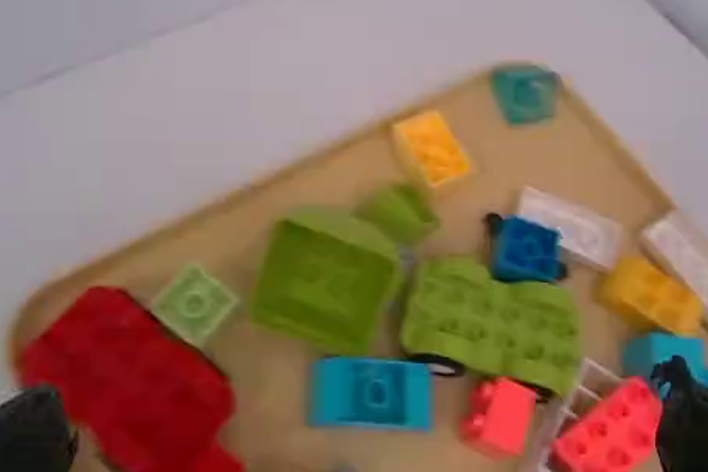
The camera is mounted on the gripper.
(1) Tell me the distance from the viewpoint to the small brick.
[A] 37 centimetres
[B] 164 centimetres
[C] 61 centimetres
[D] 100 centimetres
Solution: [A] 37 centimetres
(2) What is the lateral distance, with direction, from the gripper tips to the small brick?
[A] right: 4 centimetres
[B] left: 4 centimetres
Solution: [A] right: 4 centimetres
